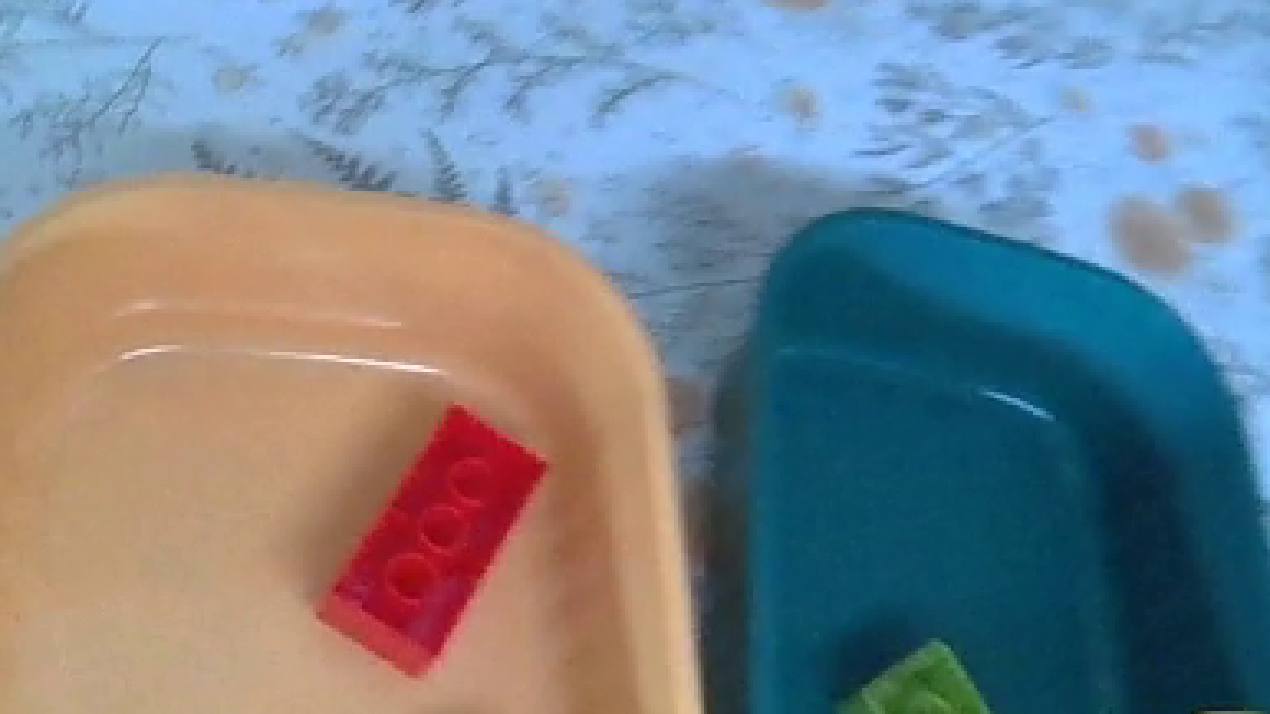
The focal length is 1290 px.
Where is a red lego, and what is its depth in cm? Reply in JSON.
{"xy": [396, 600], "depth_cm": 31.2}
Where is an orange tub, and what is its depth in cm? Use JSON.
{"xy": [199, 373], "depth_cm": 34.6}
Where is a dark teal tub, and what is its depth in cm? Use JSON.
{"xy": [988, 455], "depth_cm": 42.9}
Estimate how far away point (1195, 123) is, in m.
0.568
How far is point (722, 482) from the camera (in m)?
0.350
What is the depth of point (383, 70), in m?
0.426
